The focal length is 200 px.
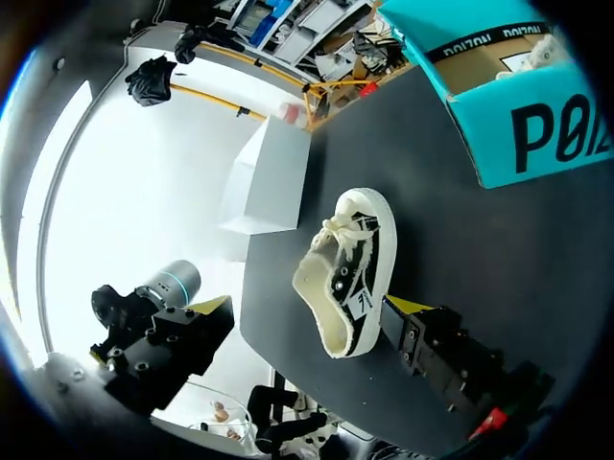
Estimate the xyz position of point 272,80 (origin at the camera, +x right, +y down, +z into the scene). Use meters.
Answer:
(-0.379, -1.559, 1.679)

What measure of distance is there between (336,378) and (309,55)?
273.2 centimetres

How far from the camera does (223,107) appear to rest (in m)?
1.58

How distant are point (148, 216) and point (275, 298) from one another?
4.299 feet

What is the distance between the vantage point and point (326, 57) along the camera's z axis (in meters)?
1.71

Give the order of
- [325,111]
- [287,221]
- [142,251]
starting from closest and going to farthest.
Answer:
[287,221] < [142,251] < [325,111]

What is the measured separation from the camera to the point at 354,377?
25.7 centimetres

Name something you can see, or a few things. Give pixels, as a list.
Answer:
- teal shoebox [538, 133]

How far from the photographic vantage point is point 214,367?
4.163 feet

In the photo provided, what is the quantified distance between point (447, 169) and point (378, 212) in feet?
0.39

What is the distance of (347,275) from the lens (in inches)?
9.17

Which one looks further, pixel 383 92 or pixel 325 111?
pixel 325 111

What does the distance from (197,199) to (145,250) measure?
57.9 cm

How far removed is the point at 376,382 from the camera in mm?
223

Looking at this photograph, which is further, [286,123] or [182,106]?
[182,106]

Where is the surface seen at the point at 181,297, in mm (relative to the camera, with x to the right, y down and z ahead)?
(-244, 132, 316)

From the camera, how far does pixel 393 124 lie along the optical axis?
0.31 m

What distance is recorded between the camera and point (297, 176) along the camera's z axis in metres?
0.52
